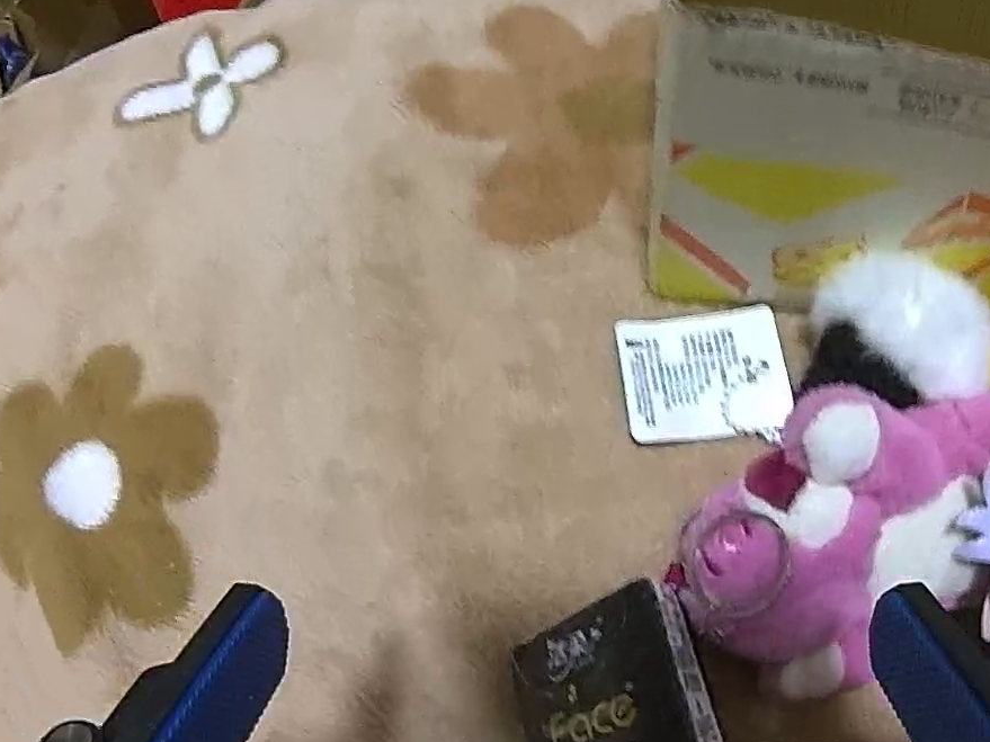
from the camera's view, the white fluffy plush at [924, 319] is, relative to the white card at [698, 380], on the right.
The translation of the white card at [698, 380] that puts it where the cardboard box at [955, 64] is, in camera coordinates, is 1.7 inches to the right, 2.6 inches up and 3.5 inches back.
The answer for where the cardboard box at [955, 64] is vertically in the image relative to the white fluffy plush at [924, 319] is up.
